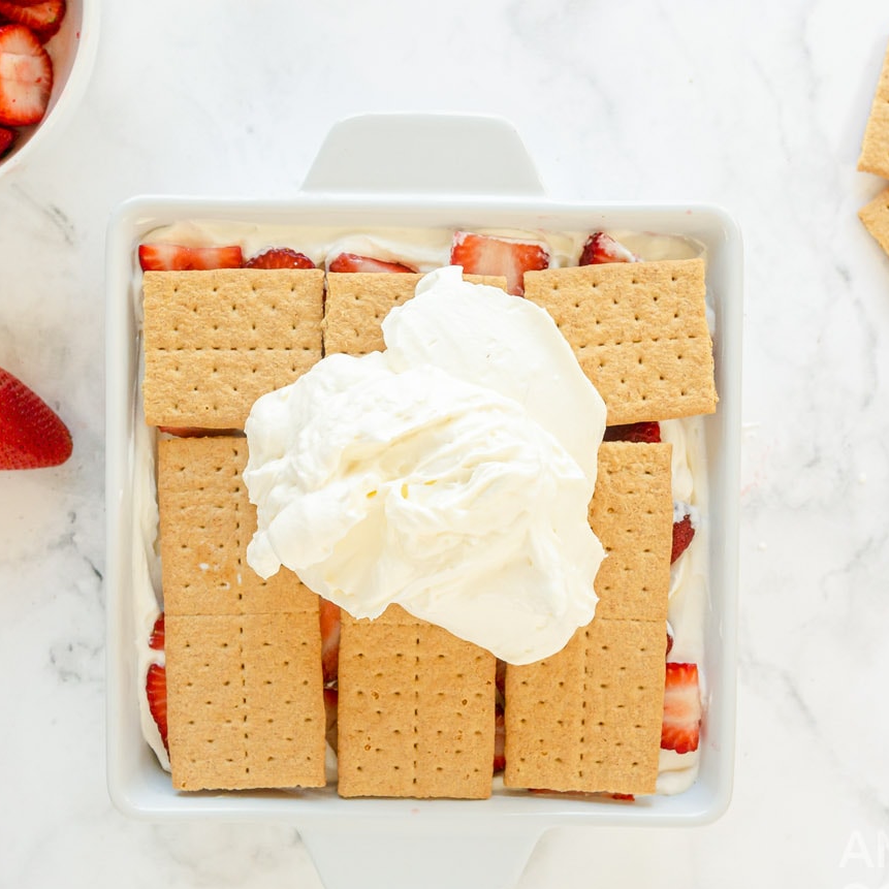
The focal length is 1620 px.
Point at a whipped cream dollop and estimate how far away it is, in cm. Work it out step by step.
Position in the image: (440, 473)
Endpoints: (287, 386), (599, 563)
Size in the image = sqrt((599 - 287)^2 + (563 - 386)^2) = 359 px
Actual size: about 11.1 cm
Depth = focal length * actual size / size in the image = 1620 * 11.1 / 359 = 50.1 cm
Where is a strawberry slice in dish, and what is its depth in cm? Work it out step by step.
Position in the image: (189, 258)
Endpoints: (138, 258), (243, 258)
Size in the image = 243 - 138 = 105 px
Actual size: about 3.5 cm
Depth = focal length * actual size / size in the image = 1620 * 3.5 / 105 = 54.0 cm
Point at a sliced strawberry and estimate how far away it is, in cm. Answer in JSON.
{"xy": [5, 75], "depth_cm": 55.2}
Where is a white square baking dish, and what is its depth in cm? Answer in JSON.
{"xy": [382, 826], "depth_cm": 55.6}
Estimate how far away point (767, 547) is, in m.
0.614
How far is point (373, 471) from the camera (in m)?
0.493
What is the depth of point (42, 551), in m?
0.605
